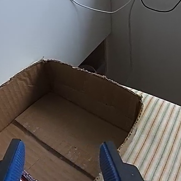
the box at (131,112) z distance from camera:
0.260m
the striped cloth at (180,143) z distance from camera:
0.261m
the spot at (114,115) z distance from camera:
0.281m
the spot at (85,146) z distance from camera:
0.262m
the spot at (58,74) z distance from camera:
0.310m
